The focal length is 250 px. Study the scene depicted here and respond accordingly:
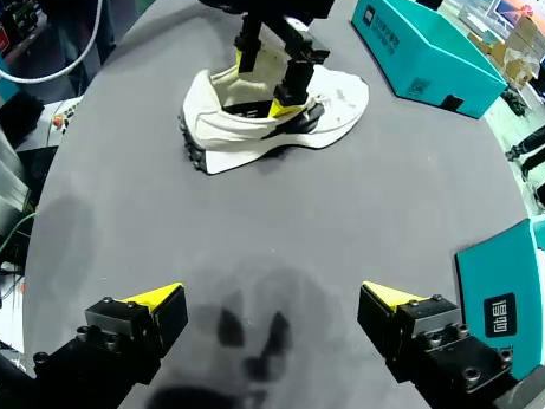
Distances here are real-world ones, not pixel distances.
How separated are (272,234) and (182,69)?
34.8 centimetres

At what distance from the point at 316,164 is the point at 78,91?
1639 millimetres

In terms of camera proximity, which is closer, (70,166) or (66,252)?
(66,252)

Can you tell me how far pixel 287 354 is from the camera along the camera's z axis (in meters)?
0.232

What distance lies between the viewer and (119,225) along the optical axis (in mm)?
268

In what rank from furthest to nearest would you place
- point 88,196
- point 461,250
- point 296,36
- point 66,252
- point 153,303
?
point 461,250, point 88,196, point 66,252, point 296,36, point 153,303

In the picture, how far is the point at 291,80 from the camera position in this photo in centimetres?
20.9

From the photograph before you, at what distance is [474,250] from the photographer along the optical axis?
259 mm

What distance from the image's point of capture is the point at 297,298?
260mm

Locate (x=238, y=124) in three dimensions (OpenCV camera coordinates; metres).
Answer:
(-0.037, -0.087, 0.262)

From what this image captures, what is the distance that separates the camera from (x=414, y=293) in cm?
27.3

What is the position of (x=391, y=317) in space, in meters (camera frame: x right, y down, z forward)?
(0.044, 0.042, 0.079)

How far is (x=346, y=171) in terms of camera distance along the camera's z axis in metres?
0.337

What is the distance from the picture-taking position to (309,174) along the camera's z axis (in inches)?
12.90

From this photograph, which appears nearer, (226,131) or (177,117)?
(226,131)

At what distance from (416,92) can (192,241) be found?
491 millimetres

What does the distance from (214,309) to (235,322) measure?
0.086 ft

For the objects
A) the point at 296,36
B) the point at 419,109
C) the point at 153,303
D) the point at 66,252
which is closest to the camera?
the point at 153,303

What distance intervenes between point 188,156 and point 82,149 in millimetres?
190

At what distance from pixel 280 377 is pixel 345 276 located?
0.452 feet

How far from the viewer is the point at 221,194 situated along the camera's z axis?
302 millimetres

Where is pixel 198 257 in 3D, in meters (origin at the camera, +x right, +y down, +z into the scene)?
(-0.083, 0.059, 0.267)
